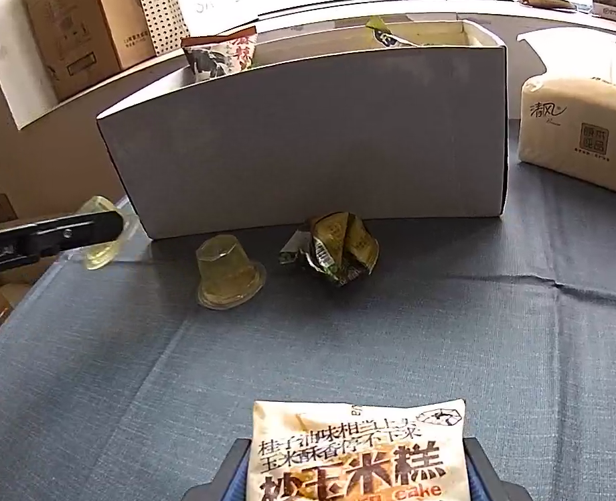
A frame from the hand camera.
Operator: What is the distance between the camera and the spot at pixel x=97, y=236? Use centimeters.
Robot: Approximately 22.1 cm.
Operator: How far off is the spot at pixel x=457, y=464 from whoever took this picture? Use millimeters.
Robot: The depth is 87 mm.
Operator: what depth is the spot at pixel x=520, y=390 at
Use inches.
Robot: Maybe 6.2 in.
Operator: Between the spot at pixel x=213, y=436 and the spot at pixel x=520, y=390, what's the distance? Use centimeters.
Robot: Roughly 14.3 cm.
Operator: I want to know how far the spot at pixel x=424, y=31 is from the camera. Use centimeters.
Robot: Its depth is about 37.2 cm.
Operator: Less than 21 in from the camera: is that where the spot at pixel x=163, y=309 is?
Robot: Yep.
